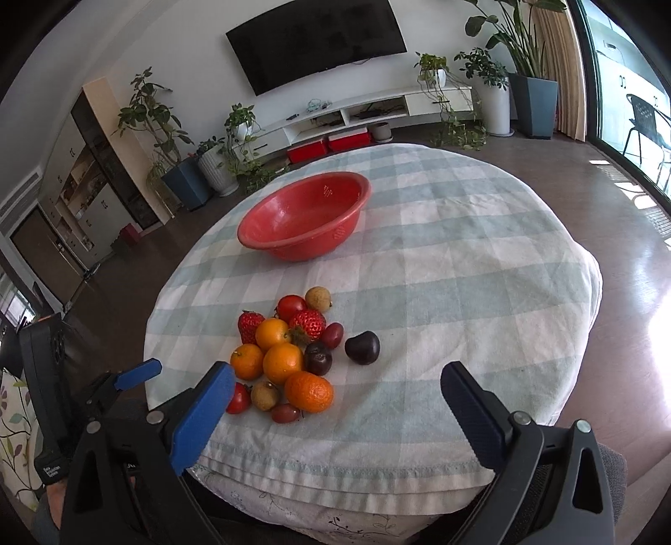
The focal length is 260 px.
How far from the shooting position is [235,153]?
1.91 meters

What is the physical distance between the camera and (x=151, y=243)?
2.37m

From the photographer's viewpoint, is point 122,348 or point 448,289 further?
point 122,348

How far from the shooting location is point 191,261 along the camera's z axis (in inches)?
18.36

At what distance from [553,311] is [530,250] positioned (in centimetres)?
8.3

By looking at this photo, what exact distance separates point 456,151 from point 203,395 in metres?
1.89

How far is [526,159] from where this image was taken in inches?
46.42

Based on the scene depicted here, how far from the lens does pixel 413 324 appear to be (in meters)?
0.23

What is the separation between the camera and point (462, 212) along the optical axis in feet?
1.01

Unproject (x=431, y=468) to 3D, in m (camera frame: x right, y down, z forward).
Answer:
(0.066, 0.123, 0.139)

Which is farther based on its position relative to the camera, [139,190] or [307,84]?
[139,190]

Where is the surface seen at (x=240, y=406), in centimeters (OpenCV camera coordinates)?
(-8.9, 10.8, 21.1)

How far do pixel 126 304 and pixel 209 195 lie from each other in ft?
4.57

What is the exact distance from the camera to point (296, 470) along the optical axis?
166 mm

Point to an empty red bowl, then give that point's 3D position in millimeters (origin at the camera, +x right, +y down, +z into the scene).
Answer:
[305,216], at (-51, -124, 413)

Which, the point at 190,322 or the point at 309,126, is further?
the point at 309,126

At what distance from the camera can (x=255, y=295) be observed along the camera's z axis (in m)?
0.33

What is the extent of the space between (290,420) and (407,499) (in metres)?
0.12
